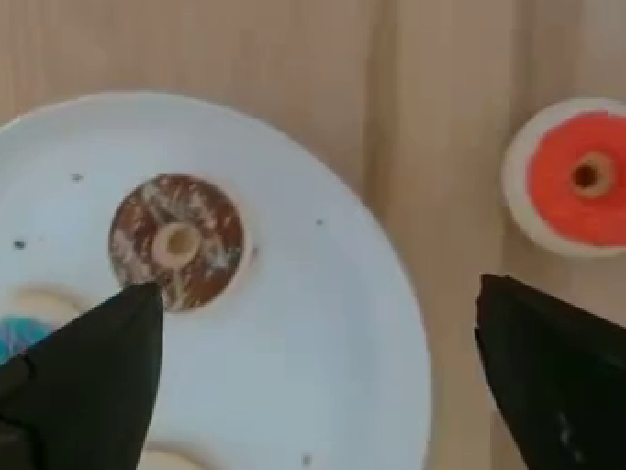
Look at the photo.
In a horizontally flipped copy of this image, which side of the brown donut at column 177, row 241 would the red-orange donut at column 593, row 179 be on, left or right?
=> left
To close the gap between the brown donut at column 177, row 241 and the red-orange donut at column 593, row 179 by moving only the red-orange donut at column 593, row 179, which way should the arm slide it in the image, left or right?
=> left
